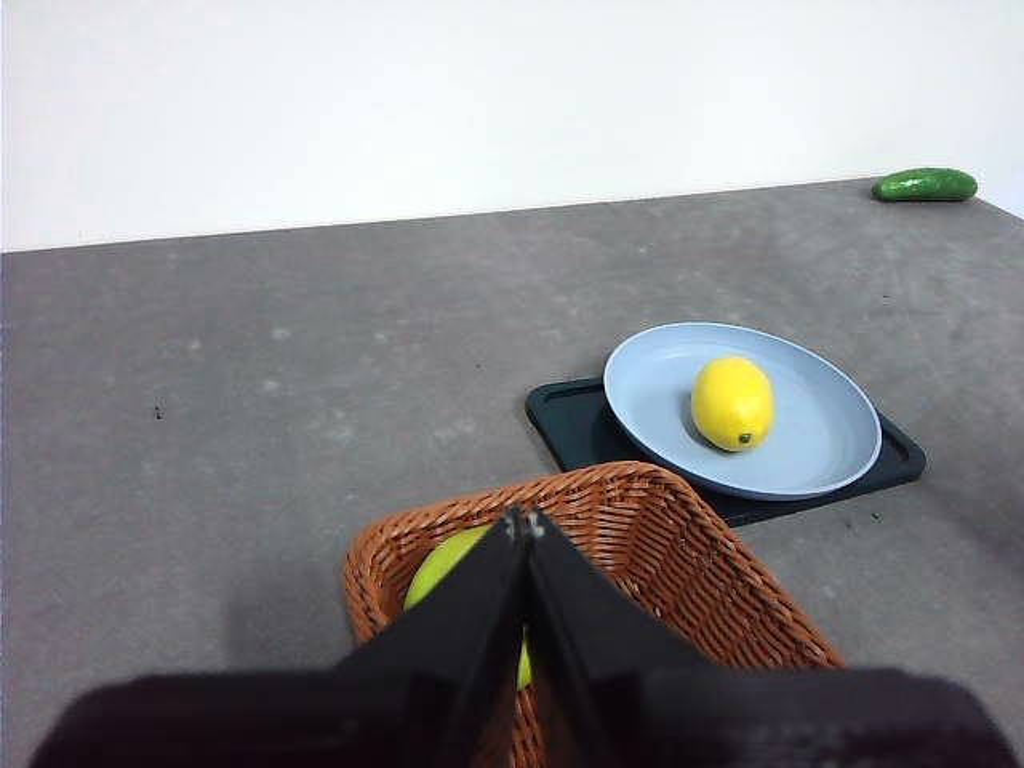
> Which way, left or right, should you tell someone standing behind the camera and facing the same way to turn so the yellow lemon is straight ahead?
right
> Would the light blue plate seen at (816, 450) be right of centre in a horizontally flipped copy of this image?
no
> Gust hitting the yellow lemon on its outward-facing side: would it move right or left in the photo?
left
